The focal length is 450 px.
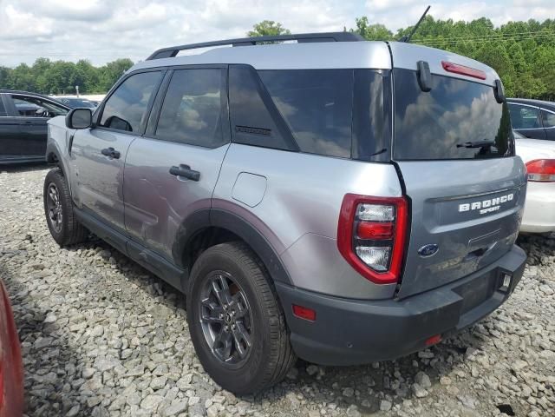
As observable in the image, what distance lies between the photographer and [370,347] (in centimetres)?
196

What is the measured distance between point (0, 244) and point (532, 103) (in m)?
6.63

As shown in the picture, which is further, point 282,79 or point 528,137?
point 528,137

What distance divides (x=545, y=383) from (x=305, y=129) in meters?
2.15

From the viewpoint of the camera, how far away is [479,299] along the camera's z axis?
2389mm

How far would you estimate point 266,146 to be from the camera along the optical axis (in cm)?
226

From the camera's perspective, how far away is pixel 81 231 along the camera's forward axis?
444 cm

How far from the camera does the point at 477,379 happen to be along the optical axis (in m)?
2.71

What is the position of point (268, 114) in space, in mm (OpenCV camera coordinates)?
(-47, -485, 2293)

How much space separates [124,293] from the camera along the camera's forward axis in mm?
3658

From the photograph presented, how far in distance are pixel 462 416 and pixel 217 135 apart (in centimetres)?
205

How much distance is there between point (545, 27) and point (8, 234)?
296 ft

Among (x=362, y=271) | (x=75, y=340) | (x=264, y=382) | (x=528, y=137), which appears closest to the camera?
(x=362, y=271)

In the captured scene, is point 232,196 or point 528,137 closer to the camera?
point 232,196

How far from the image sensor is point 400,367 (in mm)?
2789

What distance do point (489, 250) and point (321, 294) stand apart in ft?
3.38

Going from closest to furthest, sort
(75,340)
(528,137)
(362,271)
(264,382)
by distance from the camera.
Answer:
(362,271)
(264,382)
(75,340)
(528,137)

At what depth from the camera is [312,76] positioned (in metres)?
2.17

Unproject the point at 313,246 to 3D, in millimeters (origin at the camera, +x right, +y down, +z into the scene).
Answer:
(157, 164, 1937)

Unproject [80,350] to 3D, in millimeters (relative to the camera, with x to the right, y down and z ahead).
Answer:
(-1272, 914, 2871)

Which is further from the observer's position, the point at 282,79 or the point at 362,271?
the point at 282,79

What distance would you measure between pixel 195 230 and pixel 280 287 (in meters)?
0.71

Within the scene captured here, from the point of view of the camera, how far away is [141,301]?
3.53m
